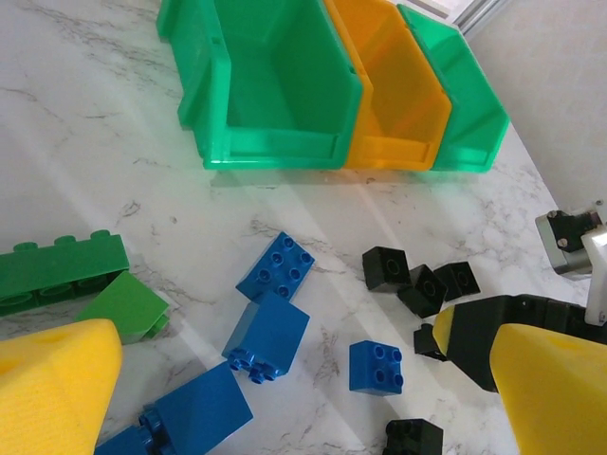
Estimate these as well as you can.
If the robot picked up the blue lego @ 264,341, it would carry it to the orange bin @ 405,104 by moving it to the right in the frame.
Horizontal move in the image needed to bring the blue brick @ 376,374 to the blue lego @ 264,341: left.
Measured against the long green brick @ 39,277, the blue lego @ 264,341 falls to the right in the image.
